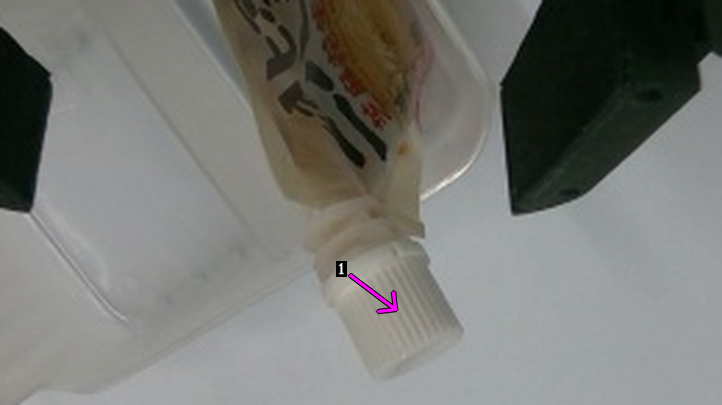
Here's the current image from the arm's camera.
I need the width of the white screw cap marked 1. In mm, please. From the image, the width of the white screw cap marked 1 is estimated at 16 millimeters.
